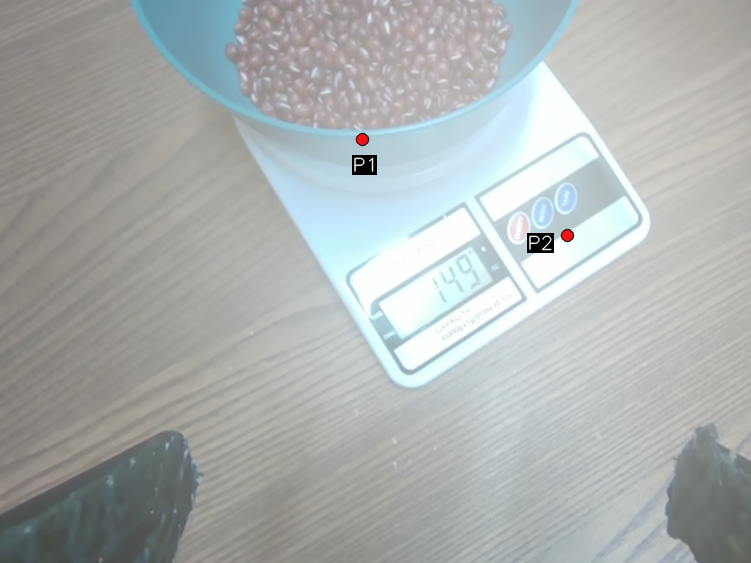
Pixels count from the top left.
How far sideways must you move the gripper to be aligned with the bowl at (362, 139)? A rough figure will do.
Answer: left 27 mm
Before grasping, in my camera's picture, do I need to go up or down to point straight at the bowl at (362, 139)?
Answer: up
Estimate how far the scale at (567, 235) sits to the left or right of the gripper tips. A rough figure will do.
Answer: right 61 mm
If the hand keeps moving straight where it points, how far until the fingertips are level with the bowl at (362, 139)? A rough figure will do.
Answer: ~102 mm
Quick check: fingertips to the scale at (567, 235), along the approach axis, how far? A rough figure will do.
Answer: ~163 mm
